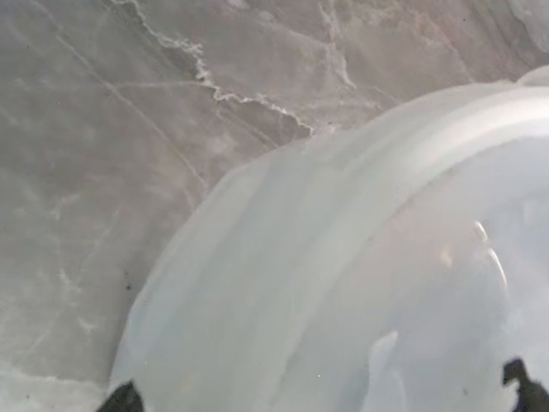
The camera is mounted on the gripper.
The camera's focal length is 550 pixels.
deeper of point (487, 32) and point (111, 170)	point (487, 32)
camera-to-point (32, 211) distance	142 mm
est. distance point (218, 182) to point (32, 211)	46 mm
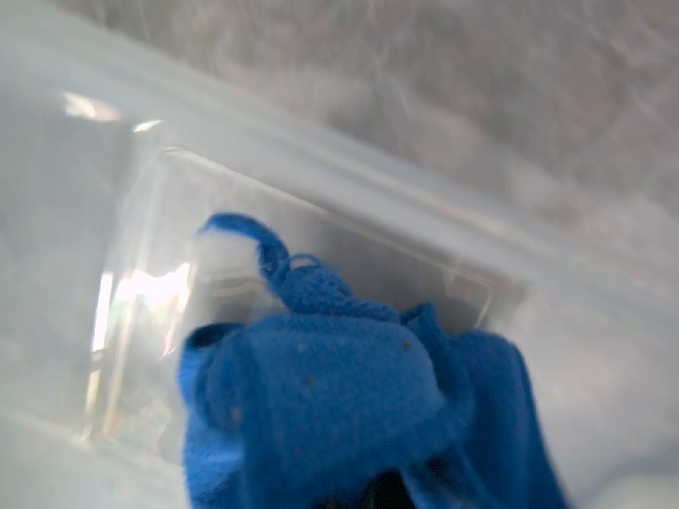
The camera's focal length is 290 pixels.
deeper of point (2, 286) and point (639, 199)	point (2, 286)
camera-to-point (200, 270) distance	118 mm
est. distance point (47, 113) to point (76, 425)	133 mm
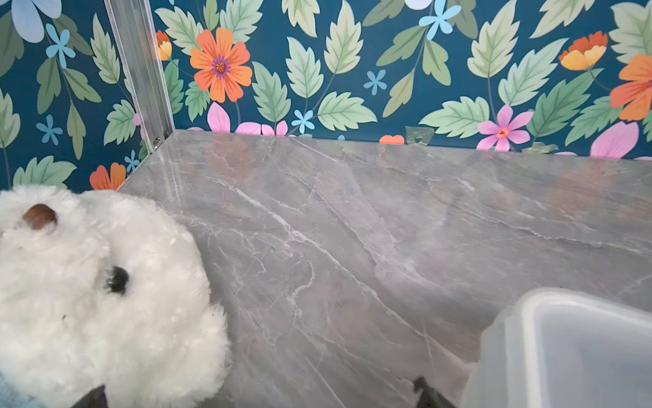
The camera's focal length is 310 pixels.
deeper of point (372, 375) and point (368, 82)	point (368, 82)
camera-to-point (427, 238) distance	296 mm
est. distance point (221, 79) to point (368, 82)	203 mm
